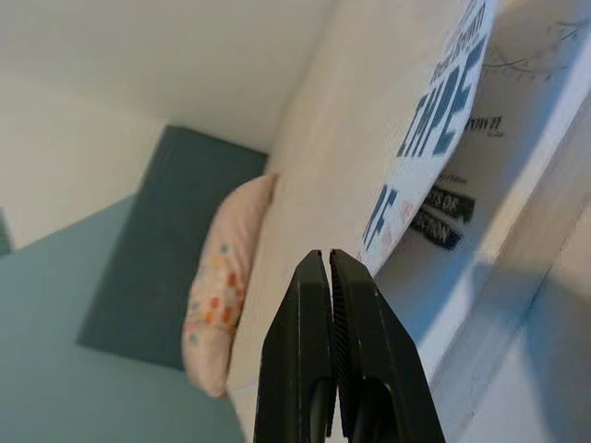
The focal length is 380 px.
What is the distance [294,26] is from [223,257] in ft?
2.005

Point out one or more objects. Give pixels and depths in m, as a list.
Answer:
- dotted pink pillow (220, 295): 0.965 m

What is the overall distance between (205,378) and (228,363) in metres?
0.074

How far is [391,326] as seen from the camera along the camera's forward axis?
7.6cm

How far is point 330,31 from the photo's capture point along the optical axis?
0.889m

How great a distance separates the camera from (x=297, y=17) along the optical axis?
0.897 m

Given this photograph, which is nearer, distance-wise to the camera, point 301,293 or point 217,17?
point 301,293

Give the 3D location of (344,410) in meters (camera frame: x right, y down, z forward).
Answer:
(0.010, 0.039, 0.075)

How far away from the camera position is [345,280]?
0.289 feet

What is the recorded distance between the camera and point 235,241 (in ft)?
3.302

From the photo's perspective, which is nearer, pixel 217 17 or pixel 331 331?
pixel 331 331

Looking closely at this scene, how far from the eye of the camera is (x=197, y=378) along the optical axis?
0.970 metres

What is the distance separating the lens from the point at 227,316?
3.102 ft

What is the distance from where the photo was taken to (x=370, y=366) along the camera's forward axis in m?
0.068

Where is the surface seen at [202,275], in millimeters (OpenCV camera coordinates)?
(-255, 166, 1037)

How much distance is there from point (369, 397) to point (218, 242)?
1006 mm

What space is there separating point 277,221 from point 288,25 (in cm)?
48.1
